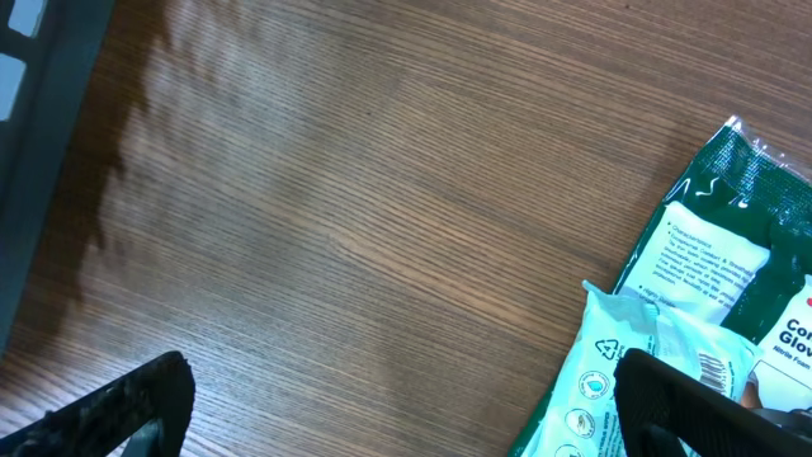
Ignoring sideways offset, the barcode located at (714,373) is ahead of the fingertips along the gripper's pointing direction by 6 centimeters.
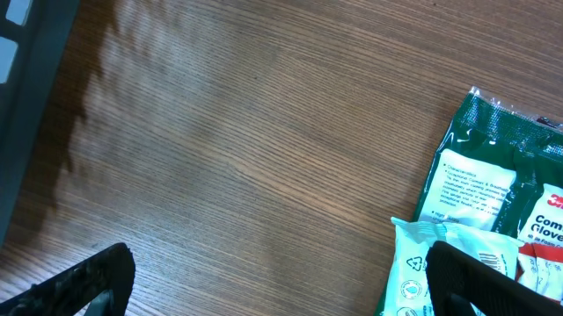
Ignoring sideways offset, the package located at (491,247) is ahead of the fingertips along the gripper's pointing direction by 7 centimeters.
